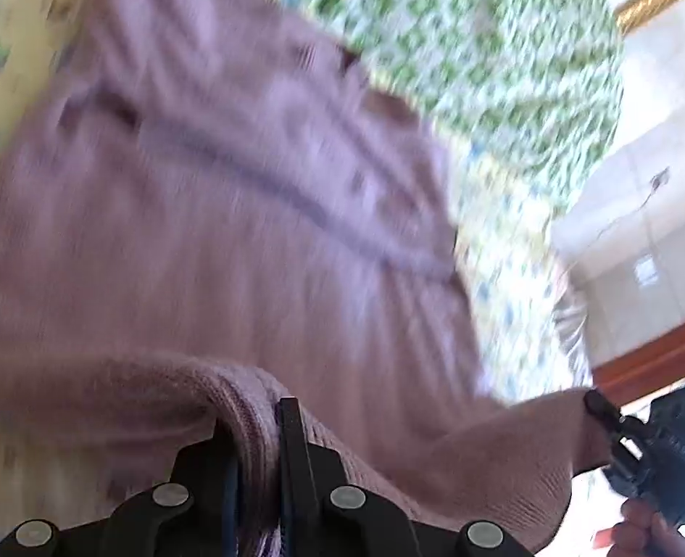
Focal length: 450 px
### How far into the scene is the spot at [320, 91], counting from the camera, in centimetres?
Close to 44.7 centimetres.

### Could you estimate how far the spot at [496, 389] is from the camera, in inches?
Around 20.3 inches.

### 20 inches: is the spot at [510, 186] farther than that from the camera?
yes

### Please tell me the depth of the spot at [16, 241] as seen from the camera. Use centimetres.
Roughly 17.4 centimetres from the viewpoint.

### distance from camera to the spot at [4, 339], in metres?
The depth is 0.149 metres.

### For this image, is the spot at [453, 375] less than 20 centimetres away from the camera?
no

